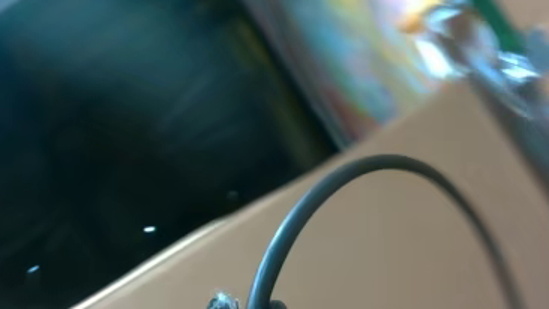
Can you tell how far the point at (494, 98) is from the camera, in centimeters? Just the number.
58.5
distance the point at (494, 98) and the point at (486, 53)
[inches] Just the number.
2.3
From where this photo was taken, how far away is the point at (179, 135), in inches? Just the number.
93.8
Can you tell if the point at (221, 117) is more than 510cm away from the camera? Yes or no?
no
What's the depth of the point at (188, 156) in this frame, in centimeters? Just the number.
237.7
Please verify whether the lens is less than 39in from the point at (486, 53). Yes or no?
yes
